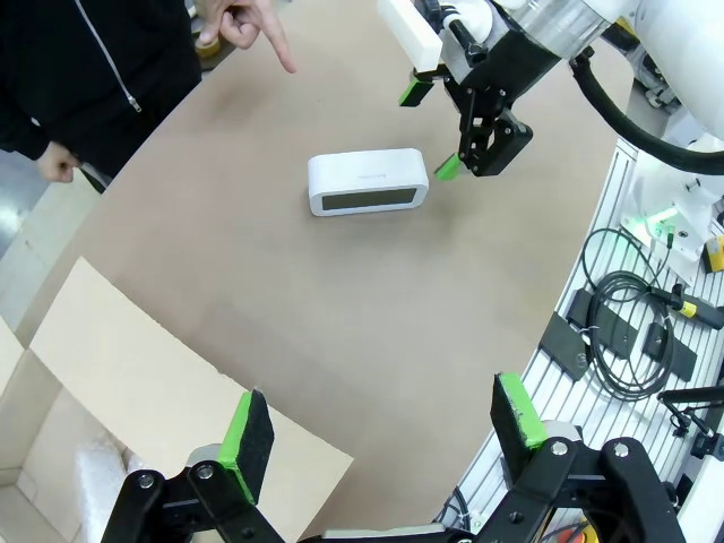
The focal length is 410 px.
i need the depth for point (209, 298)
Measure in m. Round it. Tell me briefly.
From where the picture was taken, point (209, 298) is about 0.47 meters away.
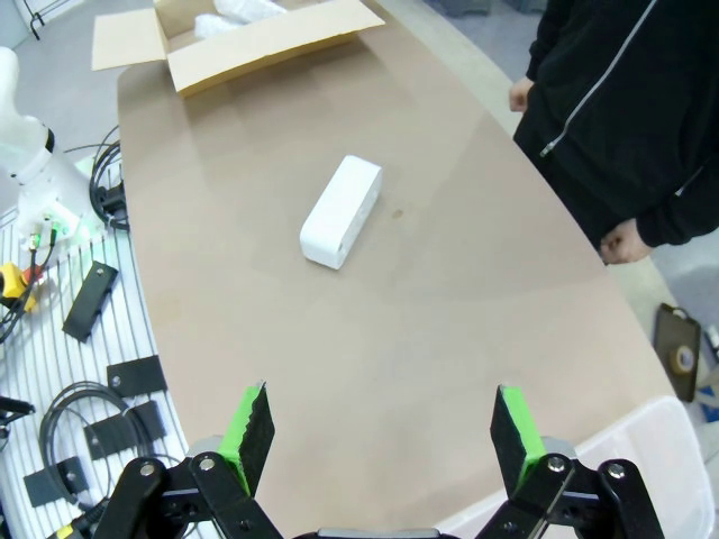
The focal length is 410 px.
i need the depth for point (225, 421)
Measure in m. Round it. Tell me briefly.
From where the picture was taken, point (225, 421) is about 0.43 meters away.
